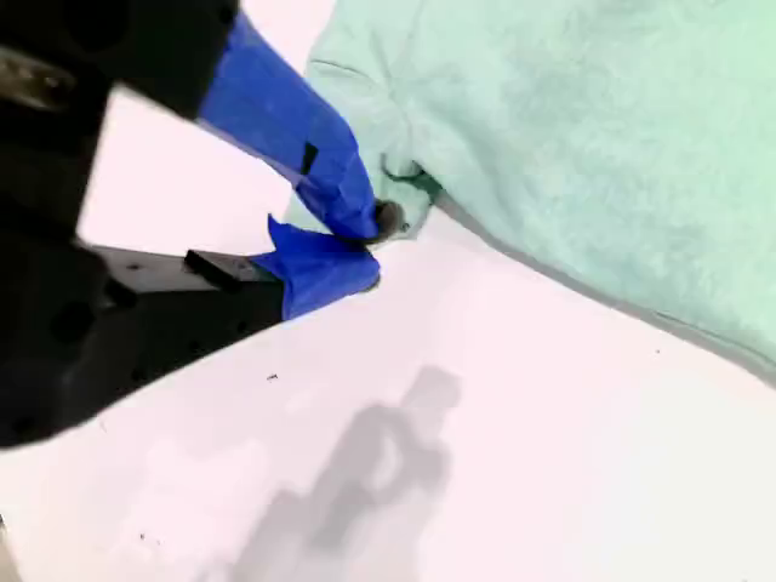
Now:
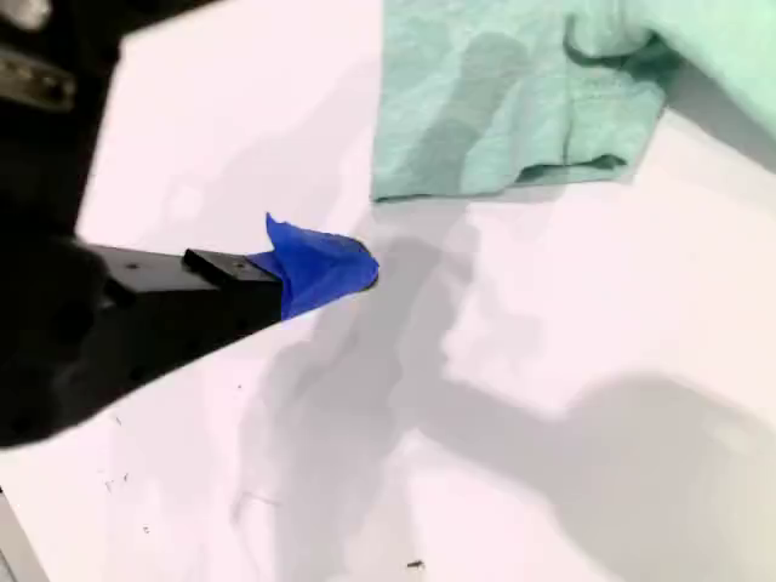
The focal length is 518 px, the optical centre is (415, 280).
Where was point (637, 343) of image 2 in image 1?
[399, 272]
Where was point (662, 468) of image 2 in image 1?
[392, 327]
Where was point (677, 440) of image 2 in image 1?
[402, 314]
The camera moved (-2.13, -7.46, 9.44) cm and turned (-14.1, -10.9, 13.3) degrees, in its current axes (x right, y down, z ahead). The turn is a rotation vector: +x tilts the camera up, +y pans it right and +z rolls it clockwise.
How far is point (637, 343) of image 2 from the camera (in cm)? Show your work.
Match in image 1: (399, 272)
Lens distortion: small
Without the rotation = (399, 272) rotated by (14.1, 10.9, -13.3) degrees = (482, 134)
Parallax in y = 134 − 343 = -209 px
Pixels from centre = 134 − 280 = -146 px
Depth = (focal length × move down − pixels from centre × move ahead) ÷ parallax = (518 × (-7.46) − (-146) × 9.44) ÷ (-209) = (-3864.28 − (-1378.24)) ÷ (-209) = -2486.04 ÷ (-209) = 11.9 cm
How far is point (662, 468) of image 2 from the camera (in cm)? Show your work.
Match in image 1: (392, 327)
Lens distortion: too large to triangulate
Depth ≈ 10.8 cm
